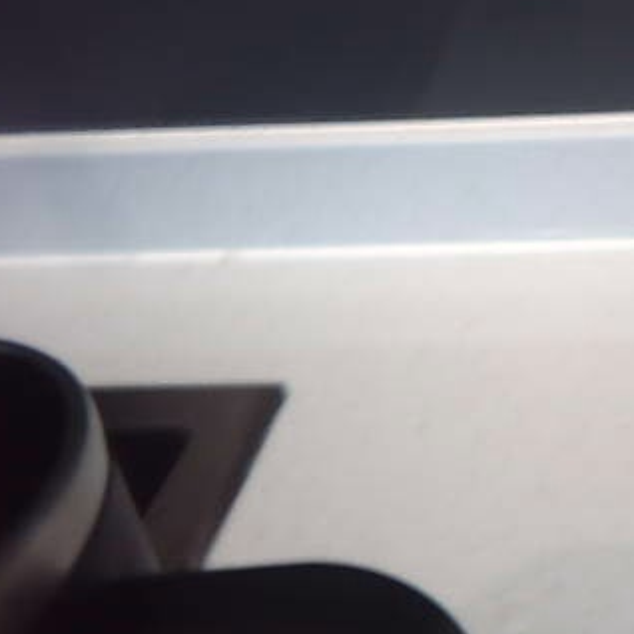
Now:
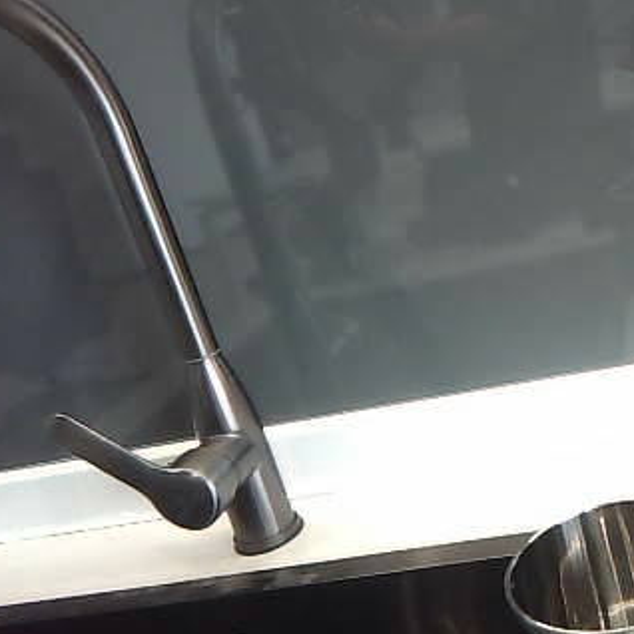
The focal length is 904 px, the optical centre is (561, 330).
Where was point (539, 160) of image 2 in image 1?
out of view
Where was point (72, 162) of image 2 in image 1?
out of view
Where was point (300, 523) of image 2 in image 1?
out of view
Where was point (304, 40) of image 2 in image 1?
out of view
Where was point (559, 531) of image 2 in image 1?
out of view
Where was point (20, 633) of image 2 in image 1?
out of view
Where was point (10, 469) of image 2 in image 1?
out of view
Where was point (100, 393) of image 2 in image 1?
out of view
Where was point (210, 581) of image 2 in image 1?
out of view
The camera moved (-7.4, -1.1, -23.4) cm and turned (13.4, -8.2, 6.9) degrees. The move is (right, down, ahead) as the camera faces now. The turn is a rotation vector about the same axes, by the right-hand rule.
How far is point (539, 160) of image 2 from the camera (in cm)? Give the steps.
Match in image 1: out of view, so can't triangulate
Estimated depth ≈ 61.8 cm
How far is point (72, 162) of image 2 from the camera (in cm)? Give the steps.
Match in image 1: out of view, so can't triangulate
Estimated depth ≈ 64.0 cm
